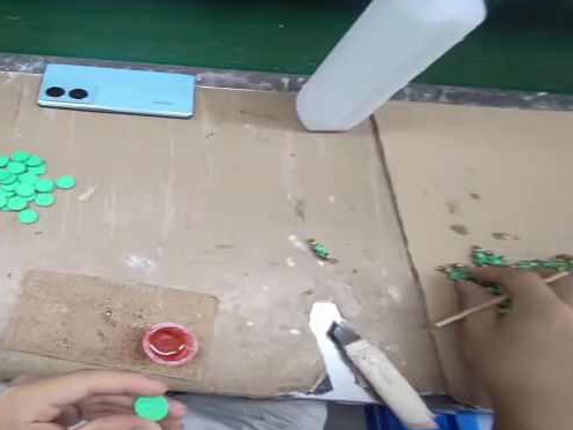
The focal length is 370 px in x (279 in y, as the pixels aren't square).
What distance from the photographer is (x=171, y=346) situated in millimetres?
271

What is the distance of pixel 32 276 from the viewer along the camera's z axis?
24.9 cm

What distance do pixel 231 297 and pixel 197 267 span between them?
0.044 metres

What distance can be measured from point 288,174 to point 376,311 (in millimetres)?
181

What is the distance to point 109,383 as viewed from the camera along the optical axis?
168 mm

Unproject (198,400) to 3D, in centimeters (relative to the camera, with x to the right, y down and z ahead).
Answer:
(-8.7, 27.9, 40.1)

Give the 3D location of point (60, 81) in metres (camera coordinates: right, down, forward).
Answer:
(-0.219, -0.189, 0.340)

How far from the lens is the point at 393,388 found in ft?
1.083

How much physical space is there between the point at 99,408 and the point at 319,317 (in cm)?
20.8

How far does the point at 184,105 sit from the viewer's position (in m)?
0.392

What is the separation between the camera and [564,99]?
624mm

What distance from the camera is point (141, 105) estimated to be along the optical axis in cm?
36.9

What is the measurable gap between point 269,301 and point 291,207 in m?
0.121

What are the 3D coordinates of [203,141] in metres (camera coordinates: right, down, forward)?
(-0.080, -0.101, 0.388)

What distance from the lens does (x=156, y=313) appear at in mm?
280

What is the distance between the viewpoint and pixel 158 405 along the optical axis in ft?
0.594
